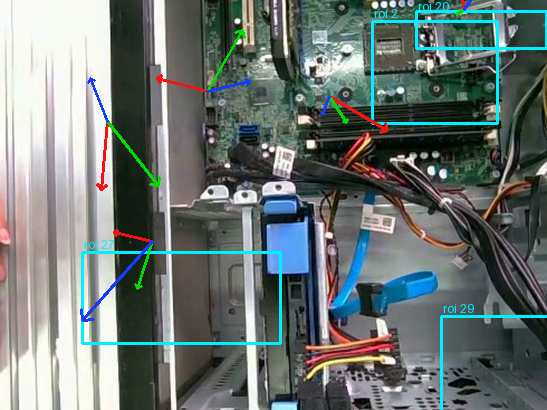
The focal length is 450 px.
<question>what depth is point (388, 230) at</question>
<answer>0.322 meters</answer>
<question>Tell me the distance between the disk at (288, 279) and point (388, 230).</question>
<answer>0.119 meters</answer>
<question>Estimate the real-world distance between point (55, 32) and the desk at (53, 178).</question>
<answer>0.138 meters</answer>
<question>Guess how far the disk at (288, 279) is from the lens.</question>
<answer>0.233 meters</answer>
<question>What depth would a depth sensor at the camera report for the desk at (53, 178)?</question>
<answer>0.421 meters</answer>
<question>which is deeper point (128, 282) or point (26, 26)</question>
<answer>Point (26, 26)</answer>
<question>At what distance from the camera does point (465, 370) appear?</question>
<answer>0.344 meters</answer>
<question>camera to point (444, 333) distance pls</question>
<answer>0.363 meters</answer>
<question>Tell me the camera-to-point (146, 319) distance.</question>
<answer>0.219 meters</answer>
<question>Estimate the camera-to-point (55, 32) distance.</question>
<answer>0.433 meters</answer>
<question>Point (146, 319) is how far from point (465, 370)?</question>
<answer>0.262 meters</answer>
